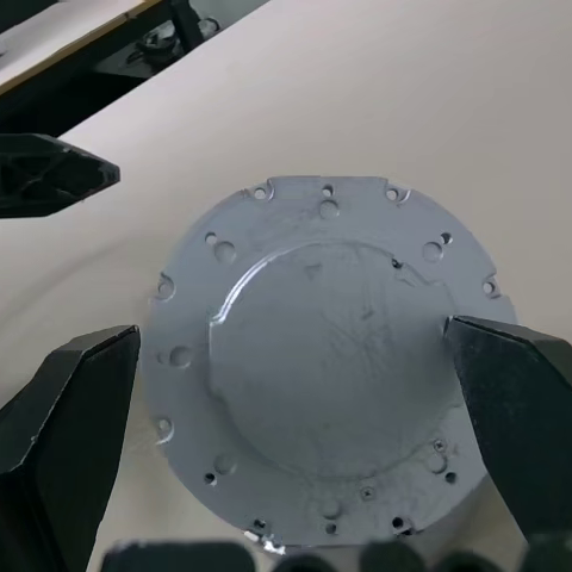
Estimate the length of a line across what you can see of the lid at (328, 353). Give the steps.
Physical size ≈ 7.7 cm
Endpoints: (328, 176), (328, 545)
Apparent size = 545 − 176 = 369 px
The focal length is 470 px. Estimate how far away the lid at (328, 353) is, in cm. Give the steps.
Depth = focal length × physical size / apparent size = 470 × 7.7 / 369 = 9.8 cm
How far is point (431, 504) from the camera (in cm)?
9.8
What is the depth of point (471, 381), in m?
0.088
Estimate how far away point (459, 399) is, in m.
0.099
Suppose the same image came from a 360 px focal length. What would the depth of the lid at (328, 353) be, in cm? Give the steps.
Depth = focal length × physical size / apparent size = 360 × 7.7 / 369 = 7.5 cm
